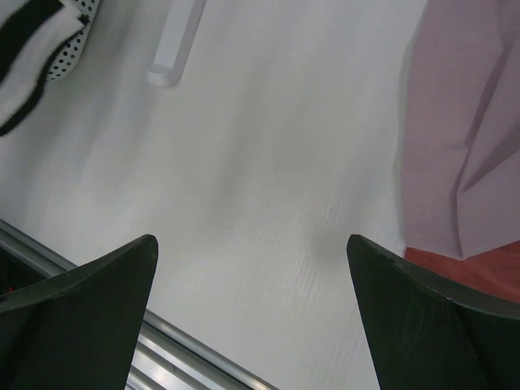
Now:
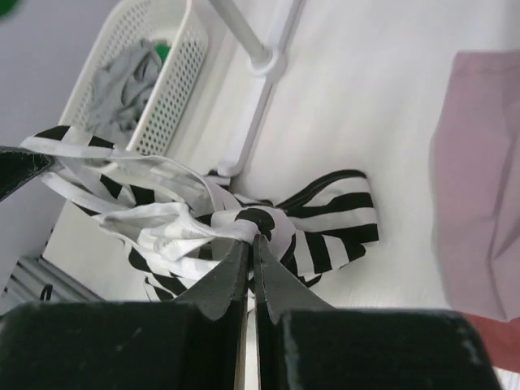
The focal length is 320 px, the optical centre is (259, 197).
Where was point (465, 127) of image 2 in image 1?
[451, 29]
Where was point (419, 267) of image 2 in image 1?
[376, 199]
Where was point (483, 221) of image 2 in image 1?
[455, 148]
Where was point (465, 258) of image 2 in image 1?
[428, 190]
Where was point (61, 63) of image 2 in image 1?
out of view
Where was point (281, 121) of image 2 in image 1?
[227, 14]
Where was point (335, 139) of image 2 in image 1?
[292, 40]
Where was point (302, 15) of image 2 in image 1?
out of view
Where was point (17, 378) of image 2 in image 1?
on the gripper
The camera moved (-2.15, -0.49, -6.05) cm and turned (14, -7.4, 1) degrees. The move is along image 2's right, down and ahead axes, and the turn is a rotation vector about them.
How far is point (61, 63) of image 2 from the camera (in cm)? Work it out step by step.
Match in image 1: out of view, so can't triangulate
Depth by eye ≈ 67.5 cm
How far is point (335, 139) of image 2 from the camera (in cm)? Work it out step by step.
Match in image 1: (292, 40)
Lens distortion: small
Corrected for the turn = (292, 40) rotated by (-14, 7.4, -1) degrees = (328, 125)
Shift in y = 125 - 139 = -14 px
Pixels from centre = 125 - 197 = -72 px
Depth = (focal length * move down - pixels from centre * move ahead) / shift = (320 * (-0.49) - (-72) * (-6.05)) / (-14) = (-156.8 - 435.6) / (-14) = -592.4 / (-14) = 42.3 cm
